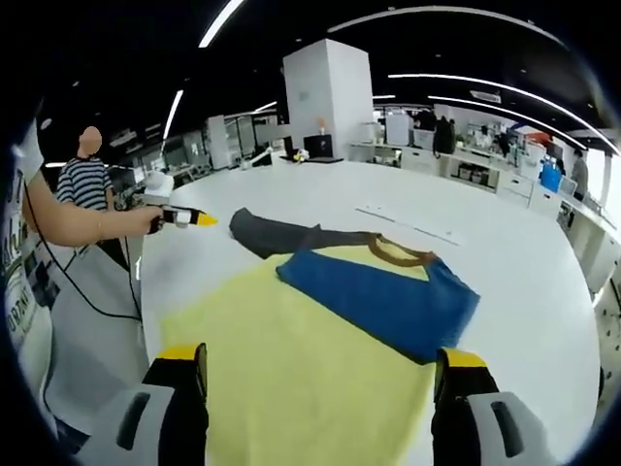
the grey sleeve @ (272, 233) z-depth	0.46 metres
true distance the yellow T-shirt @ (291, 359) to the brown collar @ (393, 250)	0.26 metres
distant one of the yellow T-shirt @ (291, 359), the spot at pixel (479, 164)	the spot at pixel (479, 164)
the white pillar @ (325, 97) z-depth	2.31 metres
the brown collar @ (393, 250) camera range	0.36 metres
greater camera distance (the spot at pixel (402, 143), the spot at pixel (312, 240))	the spot at pixel (402, 143)
